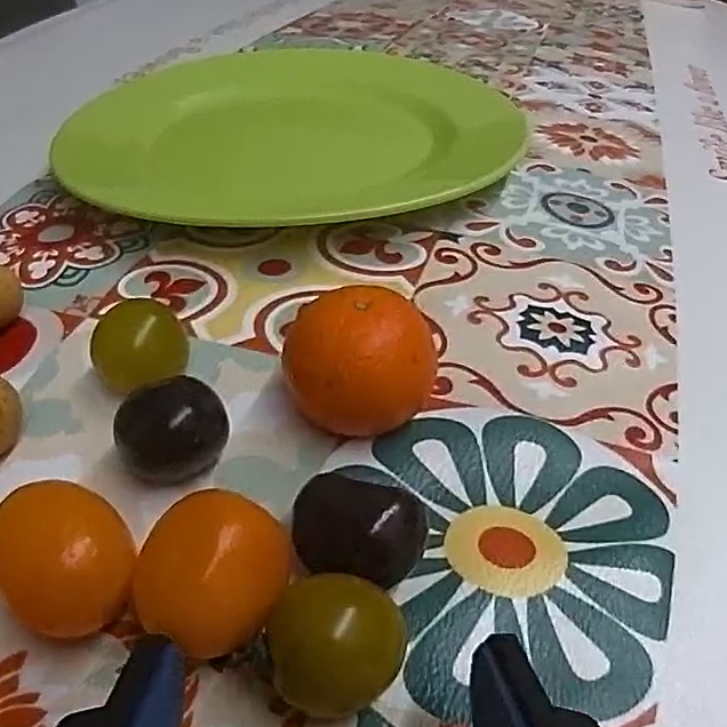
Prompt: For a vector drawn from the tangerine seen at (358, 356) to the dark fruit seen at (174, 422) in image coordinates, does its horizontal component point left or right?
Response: left

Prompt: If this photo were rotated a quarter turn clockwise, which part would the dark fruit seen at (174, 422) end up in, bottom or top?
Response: top

